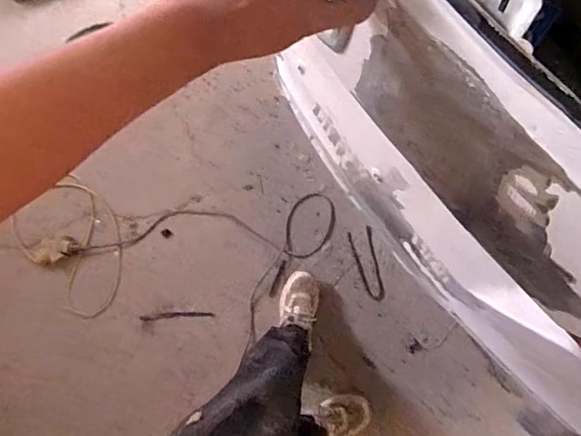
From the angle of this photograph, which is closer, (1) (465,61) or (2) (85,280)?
(1) (465,61)

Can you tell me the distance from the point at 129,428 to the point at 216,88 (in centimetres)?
111.8

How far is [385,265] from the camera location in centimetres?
139.7

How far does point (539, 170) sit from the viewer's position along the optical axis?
309 millimetres

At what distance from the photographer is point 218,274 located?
1.499 meters

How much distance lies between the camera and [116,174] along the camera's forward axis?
156.9 centimetres

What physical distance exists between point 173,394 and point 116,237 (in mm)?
513

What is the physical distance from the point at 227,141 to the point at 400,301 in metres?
0.784

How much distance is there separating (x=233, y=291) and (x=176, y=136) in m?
0.566

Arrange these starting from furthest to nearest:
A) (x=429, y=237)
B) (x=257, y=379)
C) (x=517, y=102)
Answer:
(x=257, y=379) > (x=429, y=237) > (x=517, y=102)

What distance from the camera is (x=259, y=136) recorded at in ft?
5.197

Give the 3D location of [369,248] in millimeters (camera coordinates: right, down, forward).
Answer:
(249, 90, 1417)

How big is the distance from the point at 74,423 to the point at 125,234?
0.565m

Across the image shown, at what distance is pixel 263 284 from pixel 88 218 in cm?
63.1

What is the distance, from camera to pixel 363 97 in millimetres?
479

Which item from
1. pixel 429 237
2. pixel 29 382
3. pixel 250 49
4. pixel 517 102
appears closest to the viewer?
pixel 517 102

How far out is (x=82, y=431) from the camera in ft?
4.791

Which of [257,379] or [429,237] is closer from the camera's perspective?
[429,237]

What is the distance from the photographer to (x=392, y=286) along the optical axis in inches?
54.73

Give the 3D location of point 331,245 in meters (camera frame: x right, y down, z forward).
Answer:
(0.135, 0.084, 1.458)

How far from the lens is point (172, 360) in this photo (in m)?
1.471

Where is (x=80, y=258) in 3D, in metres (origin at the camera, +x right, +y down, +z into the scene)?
(-0.654, 0.119, 1.534)
